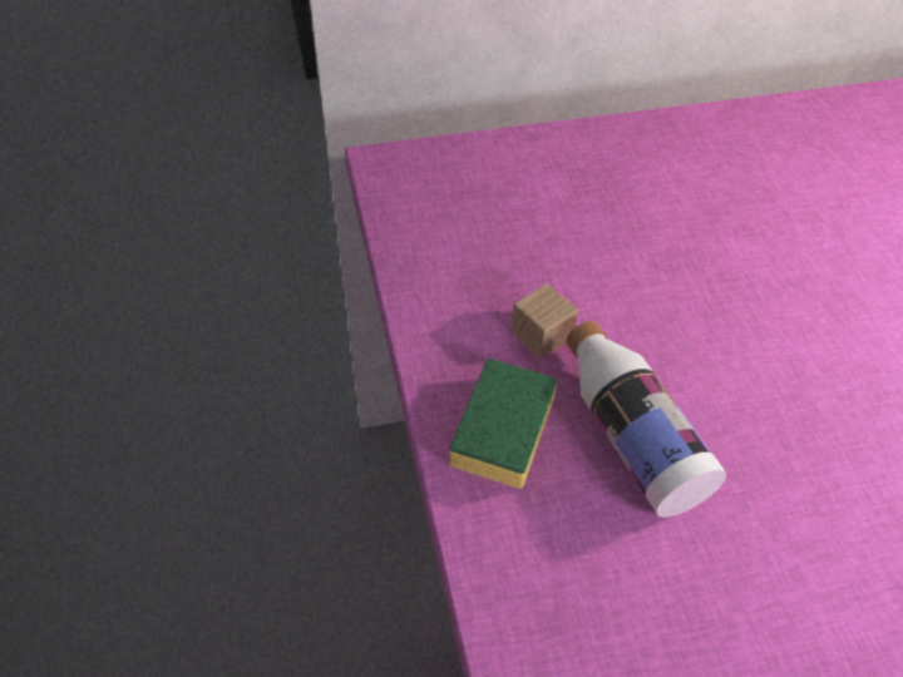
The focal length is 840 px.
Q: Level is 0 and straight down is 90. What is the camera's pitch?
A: ~51°
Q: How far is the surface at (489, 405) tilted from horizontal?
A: ~0°
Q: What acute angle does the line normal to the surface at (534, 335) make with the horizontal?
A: ~0°
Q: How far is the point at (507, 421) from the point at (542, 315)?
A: ~4.0 inches
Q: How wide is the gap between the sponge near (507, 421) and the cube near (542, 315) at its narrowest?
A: ~1.3 inches
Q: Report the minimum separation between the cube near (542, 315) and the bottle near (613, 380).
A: ~0.5 inches
